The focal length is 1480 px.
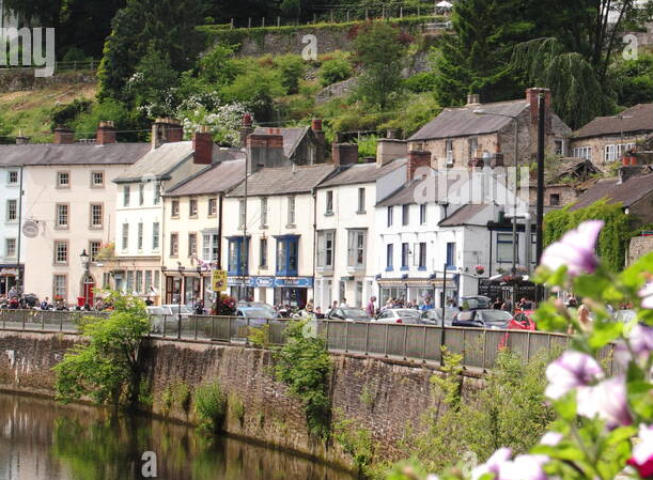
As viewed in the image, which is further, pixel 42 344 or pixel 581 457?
pixel 42 344

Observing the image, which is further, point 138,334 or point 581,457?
point 138,334

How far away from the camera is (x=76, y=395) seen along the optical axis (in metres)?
51.6

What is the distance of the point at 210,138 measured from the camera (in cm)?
7852

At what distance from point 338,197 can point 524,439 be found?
1753 inches

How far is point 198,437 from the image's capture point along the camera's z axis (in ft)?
143

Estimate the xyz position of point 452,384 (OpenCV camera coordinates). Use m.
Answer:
(2.32, 2.67, 27.28)

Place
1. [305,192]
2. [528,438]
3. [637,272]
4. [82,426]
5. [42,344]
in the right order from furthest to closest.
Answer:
[305,192] > [42,344] > [82,426] > [528,438] > [637,272]

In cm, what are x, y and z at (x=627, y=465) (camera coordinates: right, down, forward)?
(75, 56, 365)

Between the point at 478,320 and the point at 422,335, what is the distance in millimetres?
11452

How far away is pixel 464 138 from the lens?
66.5 metres

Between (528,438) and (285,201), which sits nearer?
(528,438)

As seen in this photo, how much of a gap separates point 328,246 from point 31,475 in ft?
100

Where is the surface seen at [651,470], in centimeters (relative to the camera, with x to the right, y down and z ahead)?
(71, 51, 322)

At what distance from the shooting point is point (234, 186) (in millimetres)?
71385

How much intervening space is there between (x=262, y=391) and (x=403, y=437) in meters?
11.5

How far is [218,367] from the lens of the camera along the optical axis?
45.0m

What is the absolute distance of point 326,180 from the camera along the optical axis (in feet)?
222

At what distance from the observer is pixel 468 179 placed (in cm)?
6137

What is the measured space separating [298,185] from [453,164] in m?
7.63

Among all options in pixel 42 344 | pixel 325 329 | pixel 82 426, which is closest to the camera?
pixel 325 329

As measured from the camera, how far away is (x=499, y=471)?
3.35 m

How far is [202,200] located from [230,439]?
105 feet
